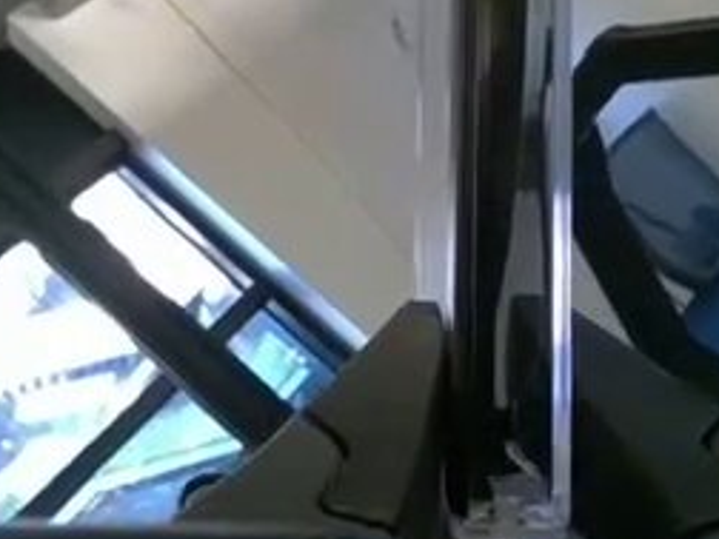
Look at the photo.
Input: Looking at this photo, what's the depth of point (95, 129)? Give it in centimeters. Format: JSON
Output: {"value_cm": 344.8}
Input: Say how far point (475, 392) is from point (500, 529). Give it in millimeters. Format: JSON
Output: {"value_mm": 13}
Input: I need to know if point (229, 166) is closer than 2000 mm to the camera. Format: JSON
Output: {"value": false}
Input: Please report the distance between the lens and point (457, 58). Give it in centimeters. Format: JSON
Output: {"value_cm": 9.3}
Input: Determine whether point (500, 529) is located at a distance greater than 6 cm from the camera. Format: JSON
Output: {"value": true}
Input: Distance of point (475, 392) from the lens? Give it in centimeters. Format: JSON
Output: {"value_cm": 8.9}
